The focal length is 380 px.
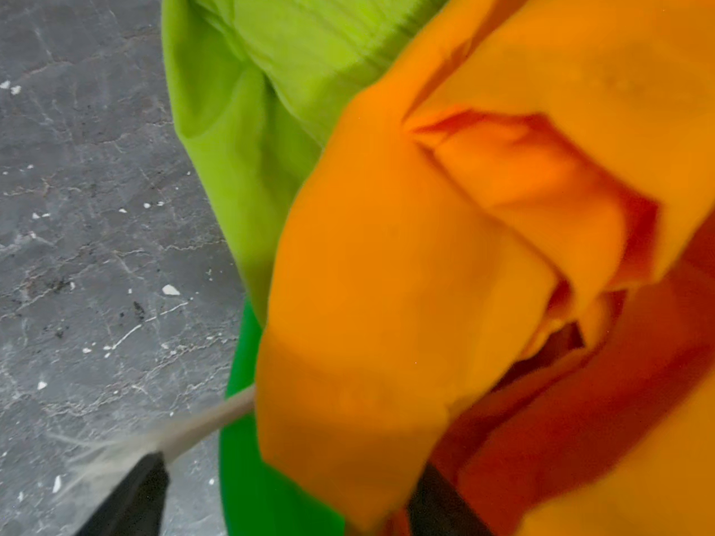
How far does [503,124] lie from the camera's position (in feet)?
0.244

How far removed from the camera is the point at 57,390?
0.169m

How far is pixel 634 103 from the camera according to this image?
0.073 m

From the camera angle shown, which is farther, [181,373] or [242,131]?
[181,373]

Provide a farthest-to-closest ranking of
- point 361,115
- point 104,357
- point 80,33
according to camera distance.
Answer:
point 80,33 → point 104,357 → point 361,115

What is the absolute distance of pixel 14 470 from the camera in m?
0.160

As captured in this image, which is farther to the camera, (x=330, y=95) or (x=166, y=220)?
(x=166, y=220)

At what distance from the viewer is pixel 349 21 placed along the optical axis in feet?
0.272

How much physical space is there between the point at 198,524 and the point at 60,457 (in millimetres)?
75

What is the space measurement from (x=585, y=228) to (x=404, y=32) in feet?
0.172

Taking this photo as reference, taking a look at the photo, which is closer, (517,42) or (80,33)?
(517,42)

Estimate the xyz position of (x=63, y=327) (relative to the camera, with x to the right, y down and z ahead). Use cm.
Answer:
(-15.3, 2.9, 17.3)

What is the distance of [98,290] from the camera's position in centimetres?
17.9

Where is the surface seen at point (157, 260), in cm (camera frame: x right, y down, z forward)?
(-10.8, -0.4, 18.7)

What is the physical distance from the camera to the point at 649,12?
0.270 ft

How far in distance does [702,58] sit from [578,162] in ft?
0.089

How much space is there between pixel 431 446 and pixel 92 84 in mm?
243

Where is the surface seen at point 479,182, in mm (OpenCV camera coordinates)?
(21, -15, 73)

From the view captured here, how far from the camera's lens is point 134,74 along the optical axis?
0.653 ft

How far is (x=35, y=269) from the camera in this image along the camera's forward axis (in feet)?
0.570

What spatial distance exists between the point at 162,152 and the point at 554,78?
191 millimetres

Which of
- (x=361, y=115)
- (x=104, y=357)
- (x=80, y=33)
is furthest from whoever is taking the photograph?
(x=80, y=33)
